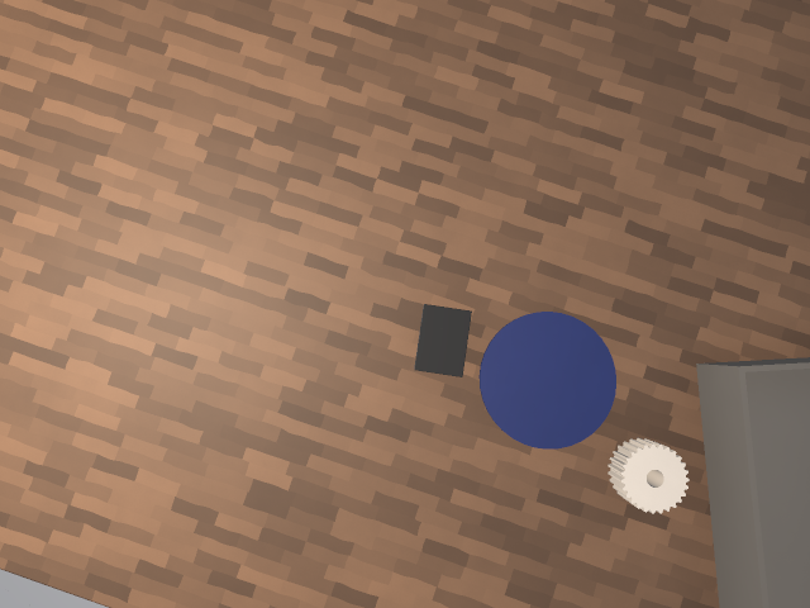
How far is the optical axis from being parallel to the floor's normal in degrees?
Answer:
~4 deg
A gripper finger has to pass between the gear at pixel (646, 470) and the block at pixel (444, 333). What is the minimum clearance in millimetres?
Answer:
~124 mm
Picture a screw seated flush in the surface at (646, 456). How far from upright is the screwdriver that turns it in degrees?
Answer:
~0 deg
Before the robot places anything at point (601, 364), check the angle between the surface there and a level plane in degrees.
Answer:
~0 deg
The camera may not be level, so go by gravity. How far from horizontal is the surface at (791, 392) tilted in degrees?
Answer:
~0 deg
